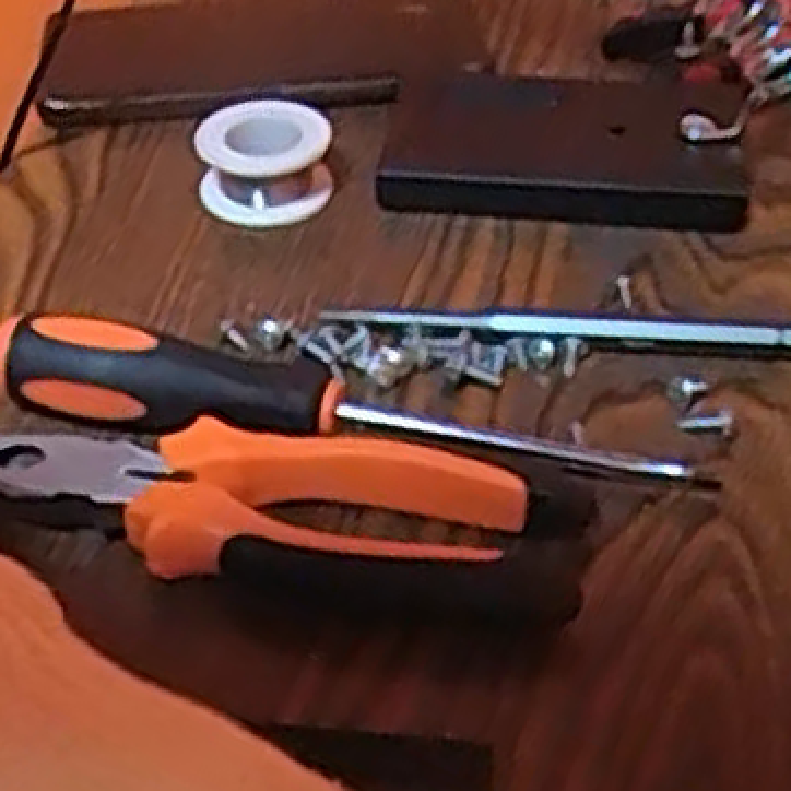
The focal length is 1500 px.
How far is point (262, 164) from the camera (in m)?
0.480
